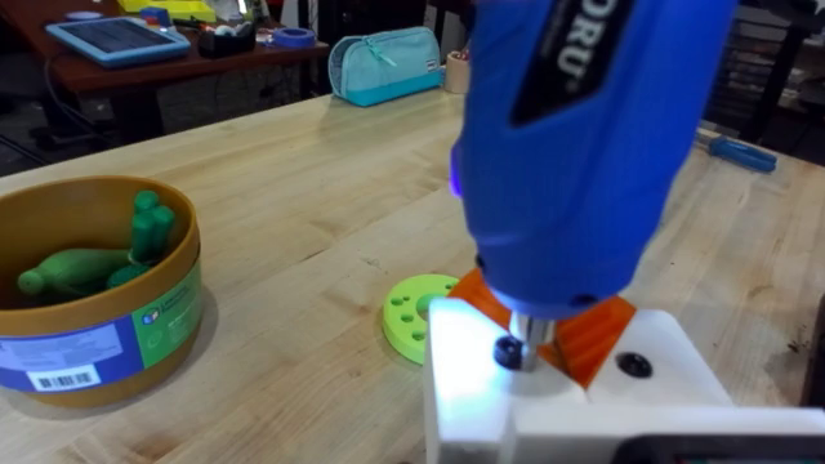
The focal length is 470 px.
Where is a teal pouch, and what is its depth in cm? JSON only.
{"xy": [386, 65], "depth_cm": 75.2}
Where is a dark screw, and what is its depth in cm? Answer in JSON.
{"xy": [508, 351], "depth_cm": 11.9}
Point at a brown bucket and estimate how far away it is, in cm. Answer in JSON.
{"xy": [77, 348], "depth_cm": 25.6}
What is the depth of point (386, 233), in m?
0.466
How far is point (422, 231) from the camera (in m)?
0.476
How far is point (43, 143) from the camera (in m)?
1.939
